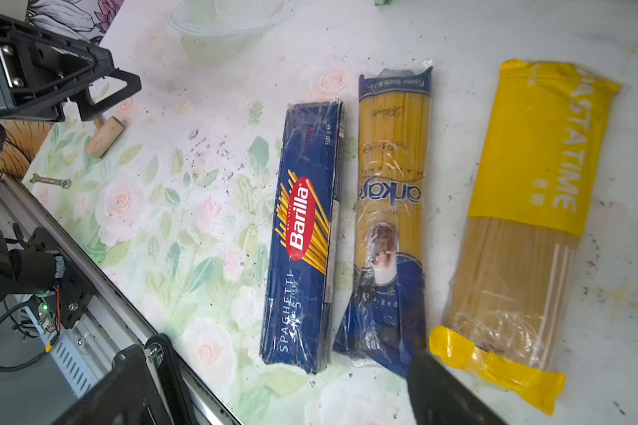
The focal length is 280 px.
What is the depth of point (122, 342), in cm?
39.8
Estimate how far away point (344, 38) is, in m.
0.38
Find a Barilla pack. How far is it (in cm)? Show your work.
Pixel: (297, 338)
Edge pixels: (293, 365), (320, 102)
Size in pixels = √((320 - 293)² + (365 - 102)²) = 264 px
Real size ≈ 25.8 cm
Distance from the camera = focal length · real size / size in pixels = 280 · 25.8 / 264 = 27.4 cm
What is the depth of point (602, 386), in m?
0.21
